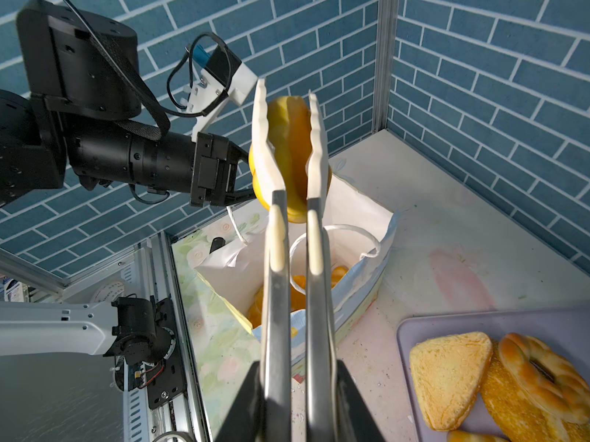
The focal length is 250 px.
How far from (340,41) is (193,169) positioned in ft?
1.805

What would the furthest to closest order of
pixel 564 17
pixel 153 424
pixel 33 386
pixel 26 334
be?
1. pixel 33 386
2. pixel 153 424
3. pixel 564 17
4. pixel 26 334

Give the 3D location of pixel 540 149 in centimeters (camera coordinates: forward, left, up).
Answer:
(44.3, -43.1, 11.8)

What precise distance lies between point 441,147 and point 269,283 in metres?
0.695

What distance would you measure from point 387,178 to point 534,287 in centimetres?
36.3

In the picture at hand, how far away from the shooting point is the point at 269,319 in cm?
7.8

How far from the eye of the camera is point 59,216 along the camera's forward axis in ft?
1.865

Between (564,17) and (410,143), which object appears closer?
(564,17)

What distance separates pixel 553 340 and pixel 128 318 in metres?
0.693

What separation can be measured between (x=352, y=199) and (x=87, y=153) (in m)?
0.287

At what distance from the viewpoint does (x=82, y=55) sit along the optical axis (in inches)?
6.93

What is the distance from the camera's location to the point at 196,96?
26.2 cm

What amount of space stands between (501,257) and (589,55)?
314mm

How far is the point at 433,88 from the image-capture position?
587mm

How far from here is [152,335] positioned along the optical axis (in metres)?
0.424

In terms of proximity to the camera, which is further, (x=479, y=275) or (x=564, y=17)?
(x=479, y=275)

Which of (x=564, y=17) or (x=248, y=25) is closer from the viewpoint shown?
(x=564, y=17)

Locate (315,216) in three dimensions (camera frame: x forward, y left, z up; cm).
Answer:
(10.1, -0.9, 0.1)

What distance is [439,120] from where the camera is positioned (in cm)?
60.8

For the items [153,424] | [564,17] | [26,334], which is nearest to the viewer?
[26,334]

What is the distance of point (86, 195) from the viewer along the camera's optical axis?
1.854 ft

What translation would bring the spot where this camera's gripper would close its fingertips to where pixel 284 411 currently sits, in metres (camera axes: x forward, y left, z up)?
(-0.027, 0.002, 0.006)

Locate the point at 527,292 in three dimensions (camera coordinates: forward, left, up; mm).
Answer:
(447, -420, -122)

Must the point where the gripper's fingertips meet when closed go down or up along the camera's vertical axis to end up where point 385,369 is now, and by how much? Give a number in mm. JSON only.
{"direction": "down", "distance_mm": 186}

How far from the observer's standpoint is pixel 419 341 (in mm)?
434

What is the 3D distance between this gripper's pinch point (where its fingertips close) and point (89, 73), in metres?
0.230

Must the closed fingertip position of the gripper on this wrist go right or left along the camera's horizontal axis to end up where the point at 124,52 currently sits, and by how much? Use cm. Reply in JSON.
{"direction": "left", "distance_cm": 12.3}
